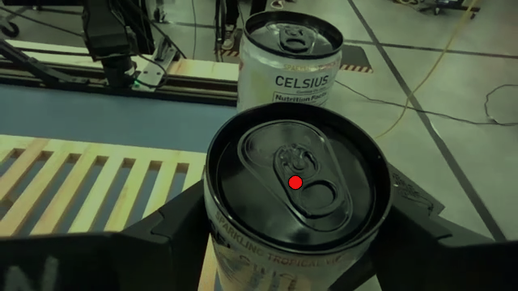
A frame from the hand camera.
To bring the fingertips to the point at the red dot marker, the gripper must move 0.0 centimetres to the right, 1.6 centimetres up and 2.2 centimetres back.
